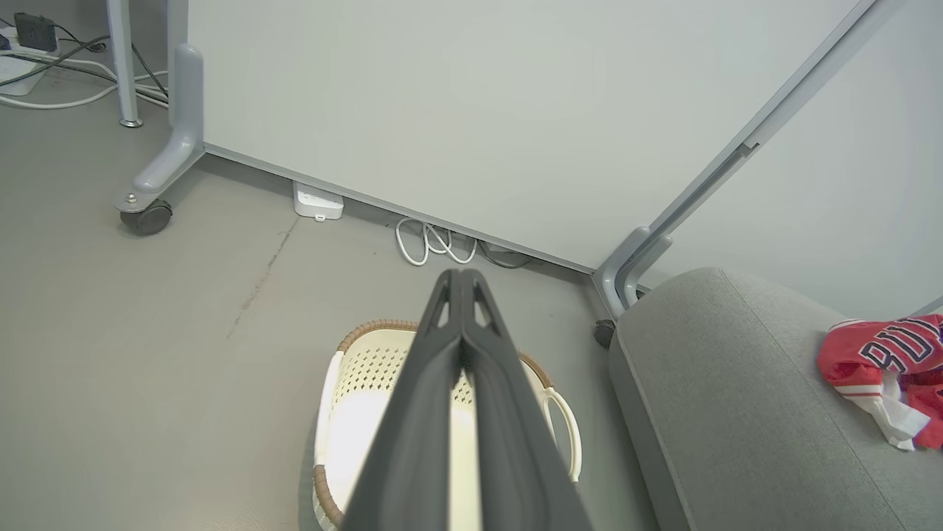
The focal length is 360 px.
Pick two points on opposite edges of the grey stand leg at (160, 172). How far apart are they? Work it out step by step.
Physical size ≈ 27.6 cm
Edges: (137, 231), (202, 68)
Apparent size = √((202 - 137)² + (231 - 68)²) = 175 px
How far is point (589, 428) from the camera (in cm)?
66.5
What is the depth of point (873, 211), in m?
0.84
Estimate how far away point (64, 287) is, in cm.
45.0
